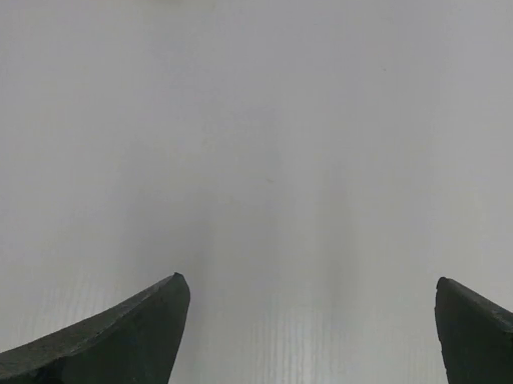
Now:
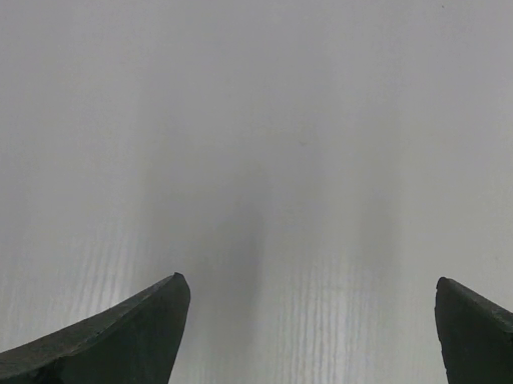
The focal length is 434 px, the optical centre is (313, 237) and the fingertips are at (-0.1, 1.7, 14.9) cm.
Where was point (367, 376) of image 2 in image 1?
[331, 383]
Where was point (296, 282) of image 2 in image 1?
[265, 300]
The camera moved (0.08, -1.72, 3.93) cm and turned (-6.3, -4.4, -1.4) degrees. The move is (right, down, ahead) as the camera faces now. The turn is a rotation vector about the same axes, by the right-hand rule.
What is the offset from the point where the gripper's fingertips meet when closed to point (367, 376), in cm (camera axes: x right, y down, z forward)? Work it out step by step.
In image 1: (331, 383)
Lens distortion: small
Corrected for the turn = (331, 383) rotated by (6.3, 4.4, 1.4) degrees = (361, 333)
Disparity in y = 333 - 376 = -43 px
Pixels from centre = 333 - 237 = 96 px
Depth = (focal length * move down - pixels from centre * move ahead) / disparity = (434 * (-1.72) - 96 * 3.93) / (-43) = (-746.48 - 377.28) / (-43) = -1123.76 / (-43) = 26.1 cm
Right of the camera = (x - centre x) * depth / focal length = (367 - 313) * 26.1 / 434 = 3.2 cm
Down from the camera = (y - centre y) * depth / focal length = (376 - 237) * 26.1 / 434 = 8.4 cm
Offset = (right, down, depth) - fingertips = (3.2, 8.4, 26.1) - (-0.1, 1.7, 14.9) = (3.3, 6.7, 11.2) cm
Would the fingertips close on that exact spot? no
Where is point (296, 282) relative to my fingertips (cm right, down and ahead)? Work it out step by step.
In image 1: (265, 300)
Lens distortion: small
Corrected for the turn = (265, 300) rotated by (6.3, 4.4, 1.4) degrees = (298, 251)
Disparity in y = 251 - 282 = -31 px
Pixels from centre = 251 - 237 = 14 px
Depth = (focal length * move down - pixels from centre * move ahead) / disparity = (434 * (-1.72) - 14 * 3.93) / (-31) = (-746.48 - 55.02) / (-31) = -801.5 / (-31) = 25.9 cm
Right of the camera = (x - centre x) * depth / focal length = (296 - 313) * 25.9 / 434 = -1.0 cm
Down from the camera = (y - centre y) * depth / focal length = (282 - 237) * 25.9 / 434 = 2.7 cm
Offset = (right, down, depth) - fingertips = (-1.0, 2.7, 25.9) - (-0.1, 1.7, 14.9) = (-0.9, 1.0, 11.0) cm
Would the fingertips close on that exact spot? no
